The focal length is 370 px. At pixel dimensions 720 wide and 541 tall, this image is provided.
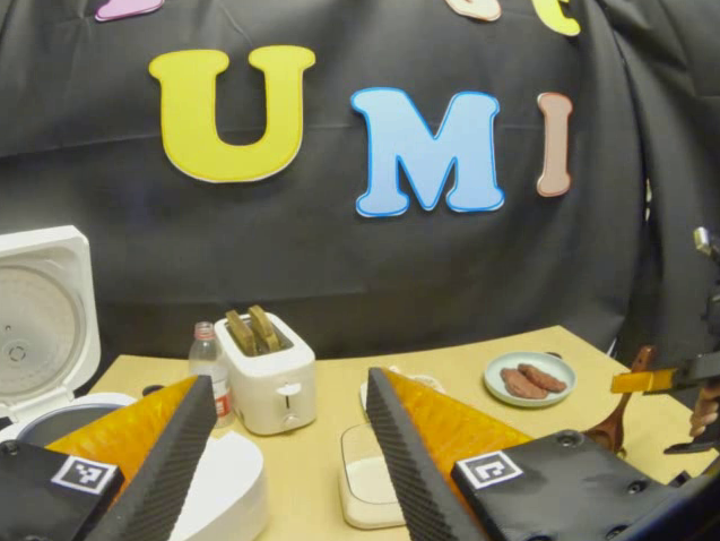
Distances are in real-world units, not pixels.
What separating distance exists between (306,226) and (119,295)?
1.599ft

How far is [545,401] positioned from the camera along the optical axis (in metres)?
0.610

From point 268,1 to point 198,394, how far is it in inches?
34.29

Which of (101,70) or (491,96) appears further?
(491,96)

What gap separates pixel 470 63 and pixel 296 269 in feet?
2.347

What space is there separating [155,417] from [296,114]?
72.2 cm

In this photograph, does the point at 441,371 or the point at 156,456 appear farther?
the point at 441,371

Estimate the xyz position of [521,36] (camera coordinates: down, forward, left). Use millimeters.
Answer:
(-685, 723, -496)

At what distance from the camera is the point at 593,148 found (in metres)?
0.866

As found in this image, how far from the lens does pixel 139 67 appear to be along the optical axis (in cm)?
55.0

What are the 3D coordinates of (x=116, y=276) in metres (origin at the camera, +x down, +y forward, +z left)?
(0.034, 0.693, 0.551)

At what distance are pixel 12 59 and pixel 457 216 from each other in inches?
48.88

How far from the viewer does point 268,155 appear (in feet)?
2.283

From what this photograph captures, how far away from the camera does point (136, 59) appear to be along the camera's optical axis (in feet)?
1.774

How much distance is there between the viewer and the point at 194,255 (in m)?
0.731

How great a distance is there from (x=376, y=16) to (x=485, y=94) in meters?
0.340

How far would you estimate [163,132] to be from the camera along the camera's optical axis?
0.616m

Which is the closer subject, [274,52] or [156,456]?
[156,456]

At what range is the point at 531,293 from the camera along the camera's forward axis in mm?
984

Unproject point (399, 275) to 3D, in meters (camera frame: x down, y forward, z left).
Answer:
(0.015, 0.863, -0.096)

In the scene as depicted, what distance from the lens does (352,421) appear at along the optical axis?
2.094 feet
